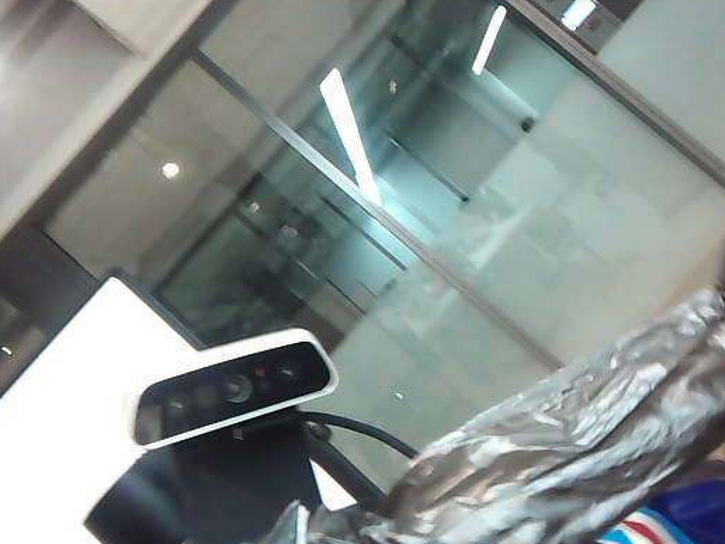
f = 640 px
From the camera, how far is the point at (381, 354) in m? 2.98 m
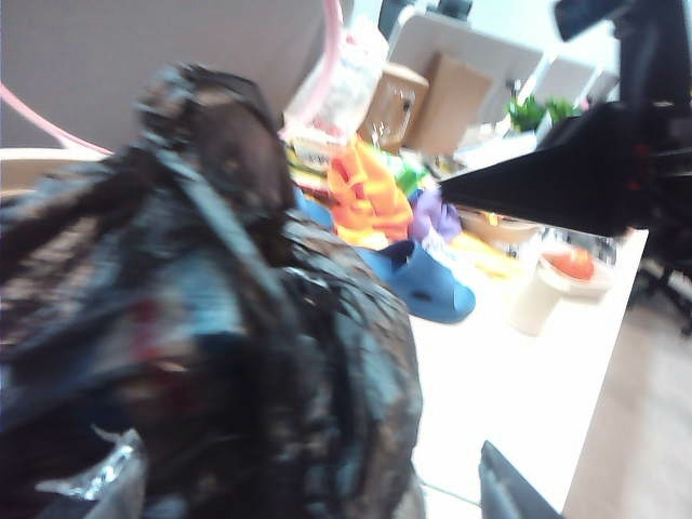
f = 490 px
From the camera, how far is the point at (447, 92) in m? 1.22 m
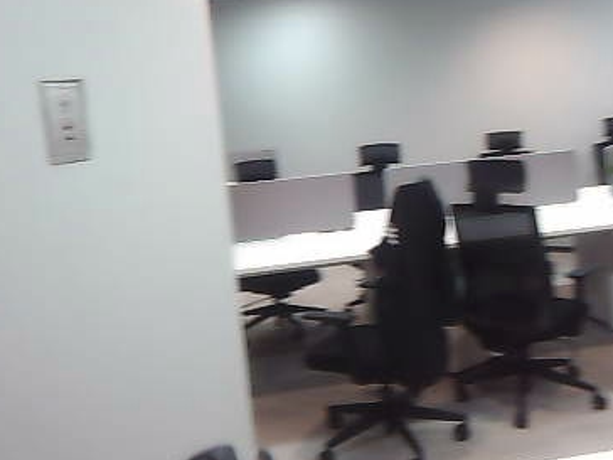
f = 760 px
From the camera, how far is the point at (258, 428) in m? 3.67 m
